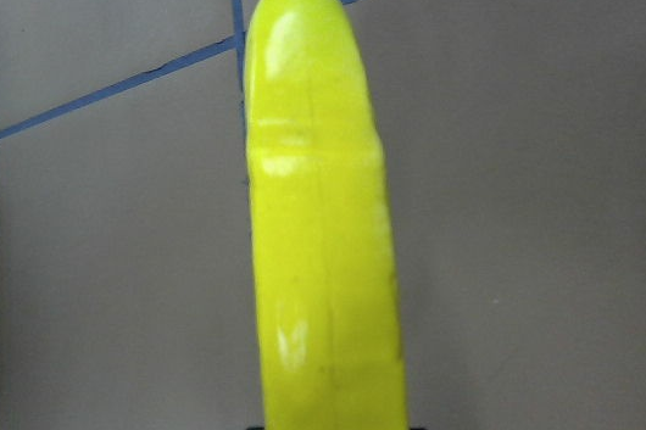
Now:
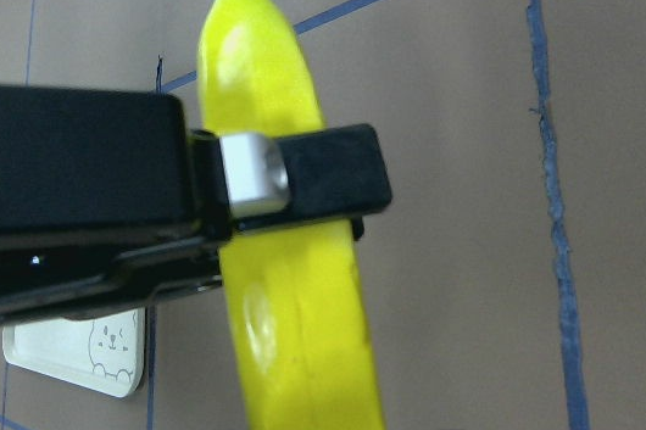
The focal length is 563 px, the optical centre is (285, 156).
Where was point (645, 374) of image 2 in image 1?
hidden
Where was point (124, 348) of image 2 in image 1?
out of view
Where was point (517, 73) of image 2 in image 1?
[235, 154]
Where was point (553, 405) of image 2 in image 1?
[253, 406]
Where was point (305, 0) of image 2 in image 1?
[100, 73]
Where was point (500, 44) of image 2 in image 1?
[225, 130]
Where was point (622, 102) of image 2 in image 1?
hidden
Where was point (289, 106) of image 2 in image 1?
moved
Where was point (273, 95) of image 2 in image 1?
moved
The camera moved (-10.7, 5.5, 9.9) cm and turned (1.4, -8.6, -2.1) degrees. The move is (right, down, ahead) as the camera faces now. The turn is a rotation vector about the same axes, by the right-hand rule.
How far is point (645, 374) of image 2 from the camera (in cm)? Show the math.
In image 1: hidden, so can't triangulate
Estimated depth: about 25.9 cm
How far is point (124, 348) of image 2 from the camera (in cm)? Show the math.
In image 1: out of view, so can't triangulate
Estimated depth: about 58.8 cm
